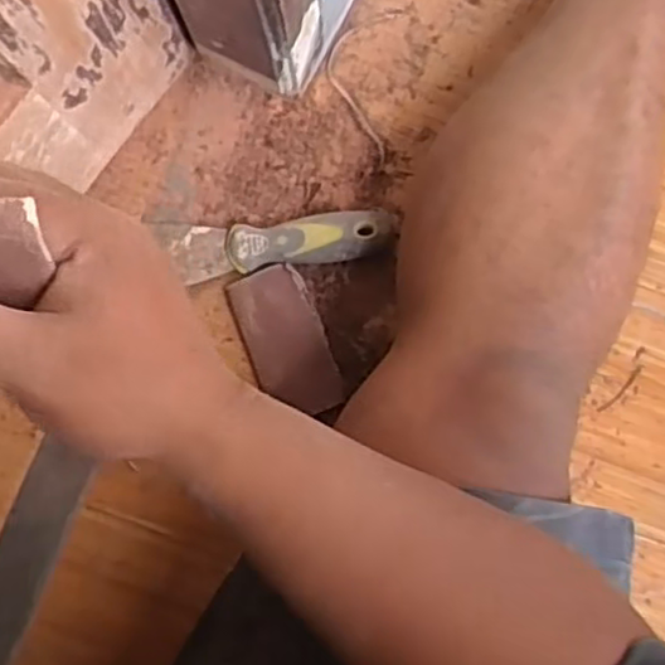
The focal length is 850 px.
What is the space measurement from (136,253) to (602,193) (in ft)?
0.91

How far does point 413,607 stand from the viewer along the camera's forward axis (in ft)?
1.11

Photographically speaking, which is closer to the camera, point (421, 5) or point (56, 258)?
point (56, 258)

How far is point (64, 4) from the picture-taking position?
0.43 meters

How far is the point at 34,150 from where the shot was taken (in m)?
0.49

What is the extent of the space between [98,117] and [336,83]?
0.538 ft

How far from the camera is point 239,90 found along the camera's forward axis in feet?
1.89

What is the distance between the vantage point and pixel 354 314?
1.861ft

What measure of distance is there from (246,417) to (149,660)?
0.29 meters

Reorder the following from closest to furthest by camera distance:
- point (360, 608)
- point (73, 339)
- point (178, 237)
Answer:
1. point (73, 339)
2. point (360, 608)
3. point (178, 237)

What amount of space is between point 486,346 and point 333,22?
0.27m

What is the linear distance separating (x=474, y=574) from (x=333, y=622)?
0.06 meters

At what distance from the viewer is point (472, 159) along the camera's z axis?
0.48 m

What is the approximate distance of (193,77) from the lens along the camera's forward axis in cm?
57.2

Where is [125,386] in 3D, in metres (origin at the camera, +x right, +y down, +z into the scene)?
(-0.071, 0.018, 0.302)

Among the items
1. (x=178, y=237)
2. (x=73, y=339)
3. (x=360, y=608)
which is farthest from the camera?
(x=178, y=237)

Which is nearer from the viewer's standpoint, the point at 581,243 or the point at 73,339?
the point at 73,339

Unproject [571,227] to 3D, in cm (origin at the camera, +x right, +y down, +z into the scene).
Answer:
(13.4, -5.9, 46.3)

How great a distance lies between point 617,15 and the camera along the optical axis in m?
0.50

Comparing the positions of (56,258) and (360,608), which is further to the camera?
(360,608)

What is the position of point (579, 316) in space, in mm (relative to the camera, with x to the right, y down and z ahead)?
(135, -8, 452)

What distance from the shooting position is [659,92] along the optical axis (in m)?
0.51

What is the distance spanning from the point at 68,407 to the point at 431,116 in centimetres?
36.5
